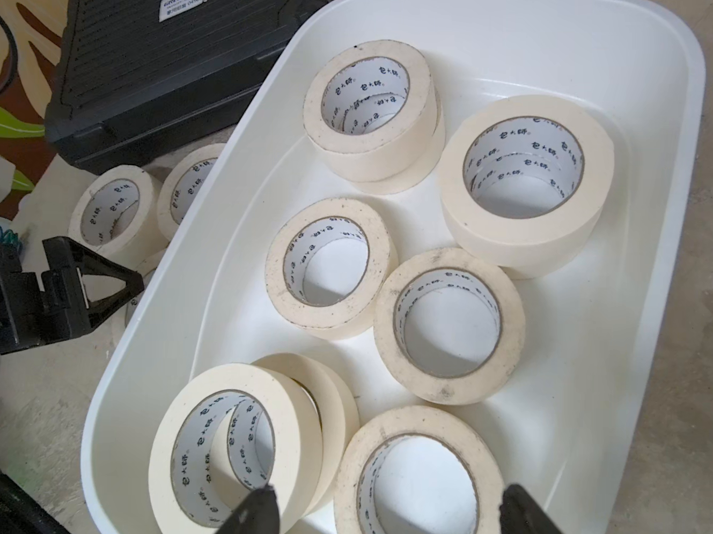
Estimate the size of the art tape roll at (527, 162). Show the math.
Physical size ≈ 12.3 cm
Opposite edges: (479, 257), (570, 101)
Size in the image = sqrt((570 - 479)^2 + (257 - 101)^2) = 181 px
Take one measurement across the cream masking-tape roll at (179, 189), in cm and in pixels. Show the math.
Physical size ≈ 9.7 cm
Opposite edges: (159, 226), (205, 145)
Size in the image = sqrt((205 - 159)^2 + (226 - 145)^2) = 93 px
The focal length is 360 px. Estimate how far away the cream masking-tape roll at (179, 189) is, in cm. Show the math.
Distance = focal length * physical size / size in the image = 360 * 9.7 / 93 = 37.5 cm
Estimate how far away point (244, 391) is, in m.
0.255
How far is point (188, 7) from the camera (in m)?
0.424
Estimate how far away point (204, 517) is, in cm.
24.3
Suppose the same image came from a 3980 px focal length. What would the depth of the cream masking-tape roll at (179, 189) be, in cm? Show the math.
Distance = focal length * physical size / size in the image = 3980 * 9.7 / 93 = 415.1 cm
